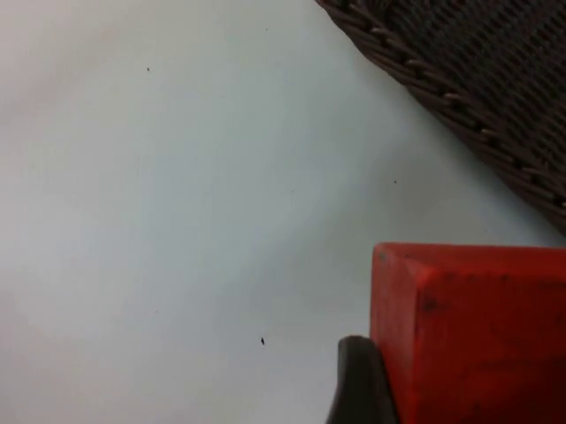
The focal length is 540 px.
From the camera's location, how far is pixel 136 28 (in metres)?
0.333

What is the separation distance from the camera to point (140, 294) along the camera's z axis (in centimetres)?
29.9

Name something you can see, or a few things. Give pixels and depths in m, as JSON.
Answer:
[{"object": "red cube", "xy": [473, 331], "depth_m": 0.080}]

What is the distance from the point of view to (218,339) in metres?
0.292

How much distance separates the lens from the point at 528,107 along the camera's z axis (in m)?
0.295

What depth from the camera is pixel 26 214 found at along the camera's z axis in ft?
1.022

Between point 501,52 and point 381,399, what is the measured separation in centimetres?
27.1

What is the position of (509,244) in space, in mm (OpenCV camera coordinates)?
(124, 9, 295)

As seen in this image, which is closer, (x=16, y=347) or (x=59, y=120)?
(x=16, y=347)

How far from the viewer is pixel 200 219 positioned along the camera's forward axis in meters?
0.306

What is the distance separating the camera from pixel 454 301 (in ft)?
0.263

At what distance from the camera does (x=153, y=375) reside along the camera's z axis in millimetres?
290

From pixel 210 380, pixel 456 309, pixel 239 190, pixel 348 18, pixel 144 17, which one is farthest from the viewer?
pixel 144 17

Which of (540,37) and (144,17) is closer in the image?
(540,37)

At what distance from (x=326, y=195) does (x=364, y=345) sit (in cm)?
20.1

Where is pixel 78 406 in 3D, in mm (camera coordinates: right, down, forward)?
(-108, 95, 289)

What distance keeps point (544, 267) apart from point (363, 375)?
3.5 cm

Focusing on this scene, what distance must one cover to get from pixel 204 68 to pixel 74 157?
9.3 cm
